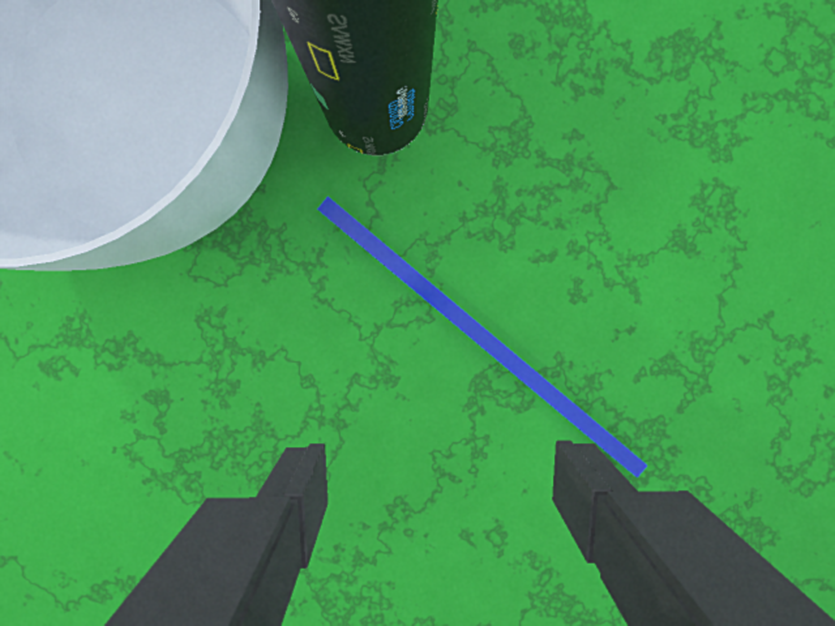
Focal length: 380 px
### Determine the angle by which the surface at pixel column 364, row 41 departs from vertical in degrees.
0

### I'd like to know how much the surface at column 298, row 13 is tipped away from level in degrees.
89

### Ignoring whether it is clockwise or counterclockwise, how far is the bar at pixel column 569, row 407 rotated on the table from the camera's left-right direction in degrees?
40

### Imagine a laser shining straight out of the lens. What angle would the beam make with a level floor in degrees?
88

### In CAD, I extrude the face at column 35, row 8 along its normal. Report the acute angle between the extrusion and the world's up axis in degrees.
55

